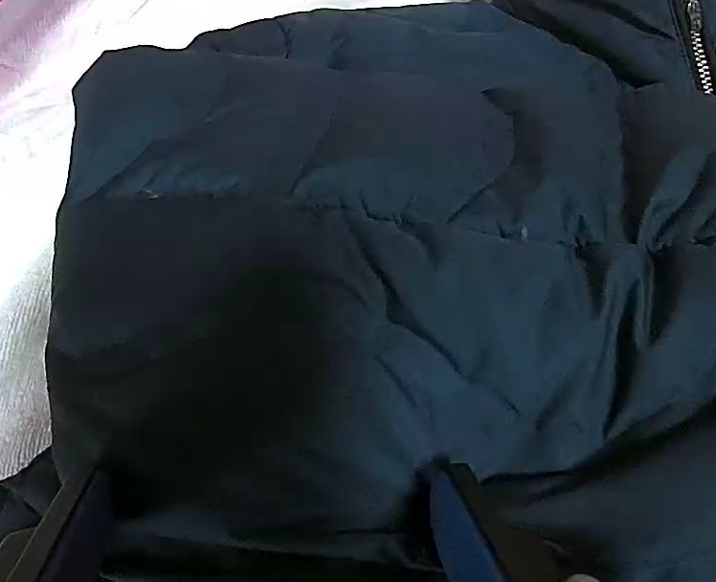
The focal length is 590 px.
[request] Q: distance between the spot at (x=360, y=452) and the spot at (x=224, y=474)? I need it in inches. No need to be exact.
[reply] roughly 1 in
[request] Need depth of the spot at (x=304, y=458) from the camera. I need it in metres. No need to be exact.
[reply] roughly 0.11 m
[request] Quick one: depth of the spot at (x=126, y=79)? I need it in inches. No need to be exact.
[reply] roughly 7 in
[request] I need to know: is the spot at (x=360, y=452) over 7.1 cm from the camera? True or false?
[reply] true
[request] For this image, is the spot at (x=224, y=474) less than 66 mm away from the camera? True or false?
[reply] false
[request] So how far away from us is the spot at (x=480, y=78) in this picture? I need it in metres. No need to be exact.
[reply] roughly 0.22 m
